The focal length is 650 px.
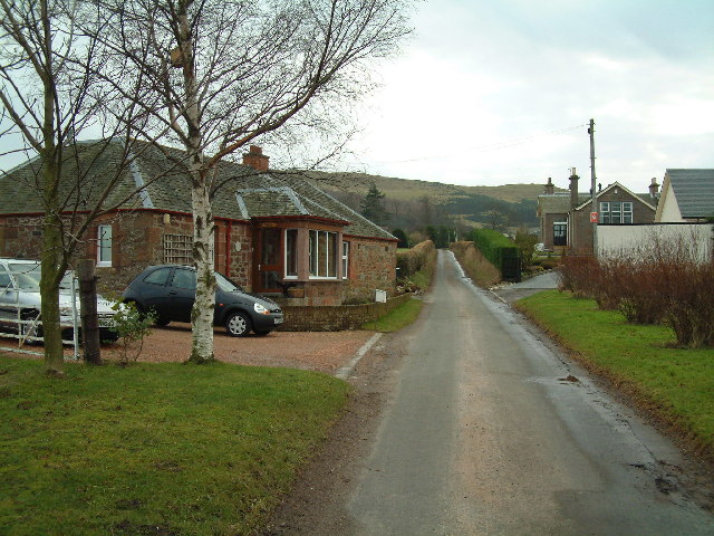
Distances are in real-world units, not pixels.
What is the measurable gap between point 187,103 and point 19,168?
1620 centimetres

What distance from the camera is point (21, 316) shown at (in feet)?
38.9

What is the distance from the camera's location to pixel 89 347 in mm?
9031

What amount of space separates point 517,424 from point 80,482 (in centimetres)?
546

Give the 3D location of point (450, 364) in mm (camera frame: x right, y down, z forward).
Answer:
(1906, 1974, 13234)

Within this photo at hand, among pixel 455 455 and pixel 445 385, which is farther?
pixel 445 385

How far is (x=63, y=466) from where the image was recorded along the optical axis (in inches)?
196

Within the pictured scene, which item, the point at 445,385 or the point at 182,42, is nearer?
the point at 182,42

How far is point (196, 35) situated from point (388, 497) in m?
6.90

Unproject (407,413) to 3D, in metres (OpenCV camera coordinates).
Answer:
(0.70, 2.02, 8.98)

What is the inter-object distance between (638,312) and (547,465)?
1211 cm

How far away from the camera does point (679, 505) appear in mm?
5535

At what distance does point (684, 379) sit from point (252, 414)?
22.0 feet

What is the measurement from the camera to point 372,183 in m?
10.5

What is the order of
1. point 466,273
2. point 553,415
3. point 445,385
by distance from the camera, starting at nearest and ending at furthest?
1. point 553,415
2. point 445,385
3. point 466,273

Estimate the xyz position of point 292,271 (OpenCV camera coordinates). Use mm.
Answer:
(-2323, 141, 23422)

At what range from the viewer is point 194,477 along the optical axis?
5.22 metres

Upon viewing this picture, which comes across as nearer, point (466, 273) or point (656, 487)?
point (656, 487)

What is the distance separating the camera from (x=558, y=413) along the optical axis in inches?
357

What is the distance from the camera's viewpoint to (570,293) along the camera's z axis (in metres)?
29.8

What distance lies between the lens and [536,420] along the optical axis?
28.3 feet

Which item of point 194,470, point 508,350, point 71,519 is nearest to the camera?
point 71,519

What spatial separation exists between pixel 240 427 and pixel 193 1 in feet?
19.9
